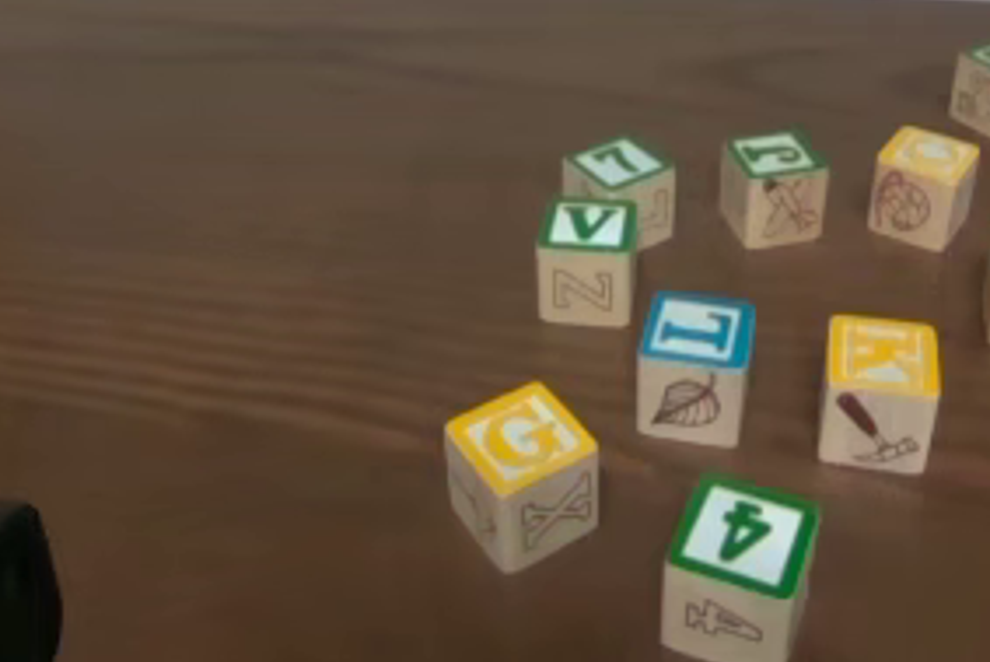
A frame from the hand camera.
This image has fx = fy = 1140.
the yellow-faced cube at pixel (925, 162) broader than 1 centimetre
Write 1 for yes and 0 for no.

1

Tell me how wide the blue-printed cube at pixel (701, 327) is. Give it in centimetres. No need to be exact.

The blue-printed cube at pixel (701, 327): about 3 centimetres.

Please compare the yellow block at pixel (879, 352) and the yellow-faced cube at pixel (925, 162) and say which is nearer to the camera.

The yellow block, by the look of it.

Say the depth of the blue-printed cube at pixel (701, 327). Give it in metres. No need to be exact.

Depth: 0.33 metres.

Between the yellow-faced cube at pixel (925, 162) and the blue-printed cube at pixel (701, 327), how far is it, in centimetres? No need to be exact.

I get 12 centimetres.

